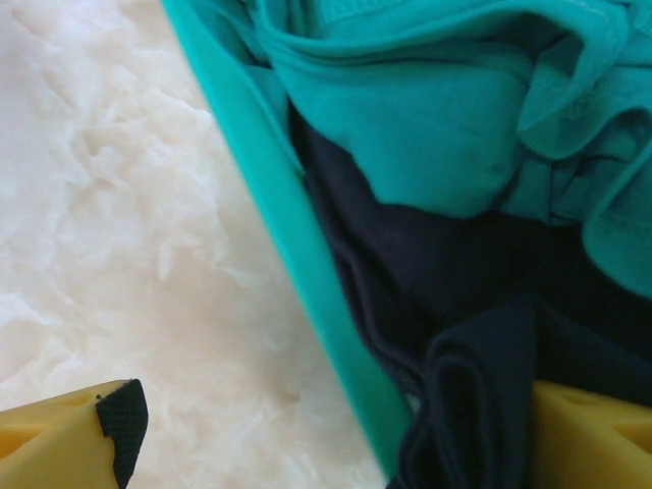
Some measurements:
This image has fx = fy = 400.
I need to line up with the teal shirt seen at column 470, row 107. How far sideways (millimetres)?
Right: 31 millimeters

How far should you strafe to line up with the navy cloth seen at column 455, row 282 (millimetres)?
Right: 32 millimeters

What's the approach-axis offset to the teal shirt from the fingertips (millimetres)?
24 millimeters

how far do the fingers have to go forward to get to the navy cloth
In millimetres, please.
18 millimeters

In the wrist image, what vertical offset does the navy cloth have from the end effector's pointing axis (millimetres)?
Up: 21 millimeters

